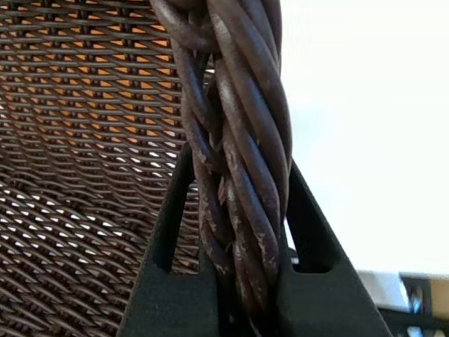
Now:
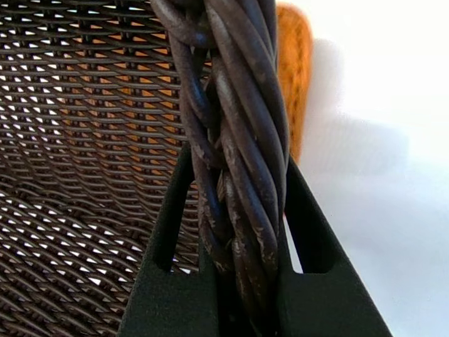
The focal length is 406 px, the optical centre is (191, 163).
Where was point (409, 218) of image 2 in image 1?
[304, 116]
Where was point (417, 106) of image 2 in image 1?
[290, 24]
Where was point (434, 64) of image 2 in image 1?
out of view
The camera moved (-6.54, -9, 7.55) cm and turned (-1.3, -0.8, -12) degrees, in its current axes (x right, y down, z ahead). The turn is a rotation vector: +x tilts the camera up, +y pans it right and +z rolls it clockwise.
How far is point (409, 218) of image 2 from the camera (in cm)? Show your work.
Same point in image 1: (304, 116)
Lens distortion: small
With the camera's turn undone = (304, 116) rotated by (1.3, 0.8, 12) degrees = (319, 132)
Shift in x = 319 - 409 = -90 px
Pixels from centre = 319 - 191 = 128 px
Depth = (focal length × move right - pixels from centre × move ahead) / shift = (406 × (-6.54) - 128 × 7.55) / (-90) = (-2655.24 - 966.4) / (-90) = -3621.64 / (-90) = 40.2 cm
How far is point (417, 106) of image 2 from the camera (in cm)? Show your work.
Same point in image 1: (290, 24)
Lens distortion: small
With the camera's turn undone = (290, 24) rotated by (1.3, 0.8, 12) degrees = (325, 38)
Shift in x = 325 - 417 = -92 px
Pixels from centre = 325 - 191 = 134 px
Depth = (focal length × move right - pixels from centre × move ahead) / shift = (406 × (-6.54) - 134 × 7.55) / (-92) = (-2655.24 - 1011.7) / (-92) = -3666.94 / (-92) = 39.9 cm
